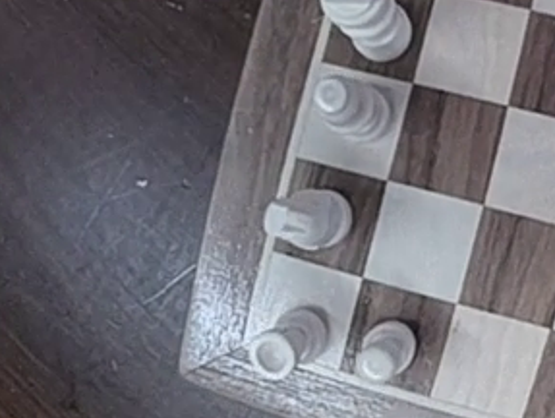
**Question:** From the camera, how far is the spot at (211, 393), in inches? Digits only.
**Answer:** 9.6

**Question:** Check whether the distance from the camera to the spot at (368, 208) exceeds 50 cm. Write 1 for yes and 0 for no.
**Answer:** 0

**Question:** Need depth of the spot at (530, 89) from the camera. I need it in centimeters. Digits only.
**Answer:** 18.1

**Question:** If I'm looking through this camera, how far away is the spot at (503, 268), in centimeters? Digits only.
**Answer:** 18.5

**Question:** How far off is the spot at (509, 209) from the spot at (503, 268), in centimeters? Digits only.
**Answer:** 1.7

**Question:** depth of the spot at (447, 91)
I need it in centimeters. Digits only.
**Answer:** 19.0

